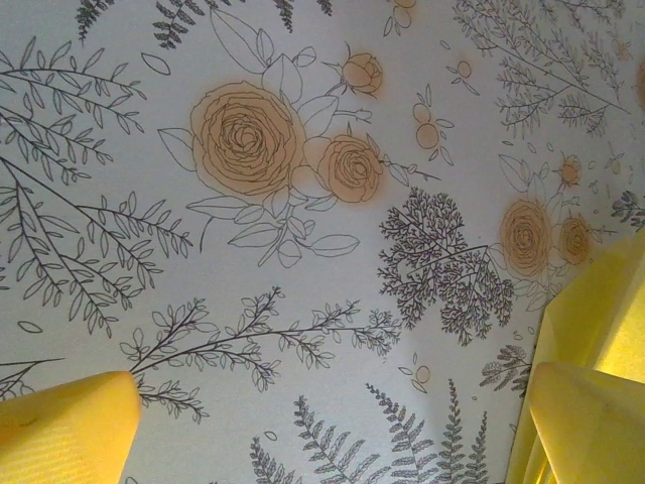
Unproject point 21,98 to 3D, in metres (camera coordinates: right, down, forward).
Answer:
(-0.083, -0.039, 0.106)

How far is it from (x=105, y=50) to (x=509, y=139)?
178mm

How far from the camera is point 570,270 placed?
216 mm

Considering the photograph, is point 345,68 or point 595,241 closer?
point 345,68

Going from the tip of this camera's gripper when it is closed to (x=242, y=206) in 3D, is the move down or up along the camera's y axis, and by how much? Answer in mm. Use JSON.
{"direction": "up", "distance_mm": 47}

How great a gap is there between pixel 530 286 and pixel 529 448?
8.0cm

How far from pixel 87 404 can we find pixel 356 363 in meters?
0.095

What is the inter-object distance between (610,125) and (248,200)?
0.236 m

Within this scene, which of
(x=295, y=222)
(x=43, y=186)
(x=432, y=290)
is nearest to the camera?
(x=43, y=186)

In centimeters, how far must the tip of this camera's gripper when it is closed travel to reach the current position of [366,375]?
6.3

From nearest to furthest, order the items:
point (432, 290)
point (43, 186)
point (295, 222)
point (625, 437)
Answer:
1. point (625, 437)
2. point (43, 186)
3. point (295, 222)
4. point (432, 290)

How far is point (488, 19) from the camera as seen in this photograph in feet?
0.633

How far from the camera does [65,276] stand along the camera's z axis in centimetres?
10.9

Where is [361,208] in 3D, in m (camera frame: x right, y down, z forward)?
(0.014, -0.013, 0.154)

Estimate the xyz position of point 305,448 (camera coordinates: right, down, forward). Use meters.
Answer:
(-0.007, 0.073, 0.139)

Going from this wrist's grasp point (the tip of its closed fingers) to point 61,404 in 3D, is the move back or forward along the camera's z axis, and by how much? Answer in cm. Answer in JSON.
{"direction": "back", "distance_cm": 2.0}

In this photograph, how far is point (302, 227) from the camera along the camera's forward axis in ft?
0.468

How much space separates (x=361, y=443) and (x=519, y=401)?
9.2cm

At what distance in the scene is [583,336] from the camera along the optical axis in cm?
21.5

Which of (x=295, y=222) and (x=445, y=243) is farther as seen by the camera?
(x=445, y=243)

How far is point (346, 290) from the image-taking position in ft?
0.492

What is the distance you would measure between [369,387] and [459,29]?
0.545ft

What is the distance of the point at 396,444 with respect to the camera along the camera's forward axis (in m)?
0.158

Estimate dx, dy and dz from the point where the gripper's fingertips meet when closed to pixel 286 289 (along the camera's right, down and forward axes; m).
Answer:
(-0.016, -0.018, 0.045)

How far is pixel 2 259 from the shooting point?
0.336ft

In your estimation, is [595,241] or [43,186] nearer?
[43,186]

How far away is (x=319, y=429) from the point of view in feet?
0.467
